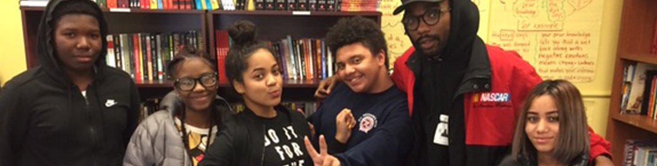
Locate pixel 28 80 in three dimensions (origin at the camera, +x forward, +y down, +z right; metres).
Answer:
(1.56, -0.01, -0.99)

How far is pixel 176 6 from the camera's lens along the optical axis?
8.51 feet

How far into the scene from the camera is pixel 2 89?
157 centimetres

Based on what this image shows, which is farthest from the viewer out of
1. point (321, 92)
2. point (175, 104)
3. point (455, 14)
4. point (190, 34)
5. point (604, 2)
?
point (604, 2)

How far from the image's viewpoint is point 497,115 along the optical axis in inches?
61.4

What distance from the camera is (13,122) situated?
155 cm

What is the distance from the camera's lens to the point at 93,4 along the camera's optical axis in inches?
63.8

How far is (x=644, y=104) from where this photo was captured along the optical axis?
3.01m

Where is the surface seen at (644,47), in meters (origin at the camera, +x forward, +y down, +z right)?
(3.01, -0.22, 1.94)

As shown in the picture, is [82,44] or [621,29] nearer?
[82,44]

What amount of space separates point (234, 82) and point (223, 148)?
9.8 inches

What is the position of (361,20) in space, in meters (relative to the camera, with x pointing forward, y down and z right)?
(1.72, -0.22, 0.12)

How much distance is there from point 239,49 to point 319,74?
1250 millimetres

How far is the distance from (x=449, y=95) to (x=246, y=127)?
2.23ft

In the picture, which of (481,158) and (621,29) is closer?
(481,158)

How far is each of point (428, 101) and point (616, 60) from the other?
1.98 m

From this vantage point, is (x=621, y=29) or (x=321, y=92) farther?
(x=621, y=29)

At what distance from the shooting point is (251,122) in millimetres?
1537

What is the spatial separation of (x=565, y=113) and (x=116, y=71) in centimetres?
161

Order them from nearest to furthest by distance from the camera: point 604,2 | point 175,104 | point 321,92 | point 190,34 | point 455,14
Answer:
point 455,14 → point 175,104 → point 321,92 → point 190,34 → point 604,2

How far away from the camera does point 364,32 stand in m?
1.68

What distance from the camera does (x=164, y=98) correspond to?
6.07ft

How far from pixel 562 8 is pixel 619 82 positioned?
0.57 meters
